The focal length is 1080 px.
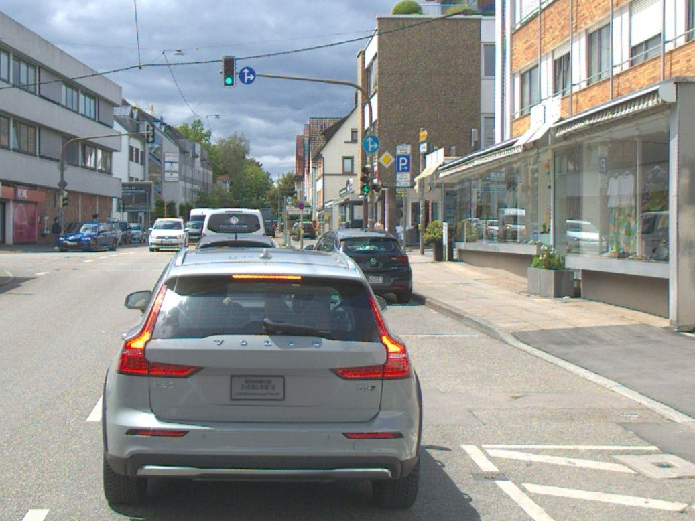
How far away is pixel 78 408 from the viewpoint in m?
9.80

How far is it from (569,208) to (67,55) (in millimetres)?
54469

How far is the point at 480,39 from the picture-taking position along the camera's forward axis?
53.7 metres

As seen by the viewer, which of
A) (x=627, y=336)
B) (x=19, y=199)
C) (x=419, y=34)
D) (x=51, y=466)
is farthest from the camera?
(x=19, y=199)

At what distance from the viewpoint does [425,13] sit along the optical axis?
178 feet

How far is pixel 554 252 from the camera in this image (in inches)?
879

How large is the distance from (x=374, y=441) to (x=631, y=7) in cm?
2199

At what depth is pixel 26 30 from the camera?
62161 mm

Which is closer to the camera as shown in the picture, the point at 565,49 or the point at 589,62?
the point at 589,62

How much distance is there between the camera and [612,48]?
2630 centimetres

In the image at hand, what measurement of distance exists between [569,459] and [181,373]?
3.52 m

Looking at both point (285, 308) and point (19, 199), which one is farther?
point (19, 199)

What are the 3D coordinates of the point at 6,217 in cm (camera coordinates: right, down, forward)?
(-1976, -236, 6147)

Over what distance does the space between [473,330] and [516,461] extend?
30.3 ft

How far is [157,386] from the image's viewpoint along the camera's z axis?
222 inches

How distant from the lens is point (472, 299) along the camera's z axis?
21345 mm

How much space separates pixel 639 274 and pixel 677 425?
9183mm

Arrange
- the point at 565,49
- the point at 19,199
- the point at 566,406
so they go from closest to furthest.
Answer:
the point at 566,406, the point at 565,49, the point at 19,199

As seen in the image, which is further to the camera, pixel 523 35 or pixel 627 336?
pixel 523 35

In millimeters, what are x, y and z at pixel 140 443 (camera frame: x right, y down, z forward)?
(-1073, 907, 5570)

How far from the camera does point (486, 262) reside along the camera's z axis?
101 feet

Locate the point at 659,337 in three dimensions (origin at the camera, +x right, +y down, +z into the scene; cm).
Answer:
(424, 99, 1510)

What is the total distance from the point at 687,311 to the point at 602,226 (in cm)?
567
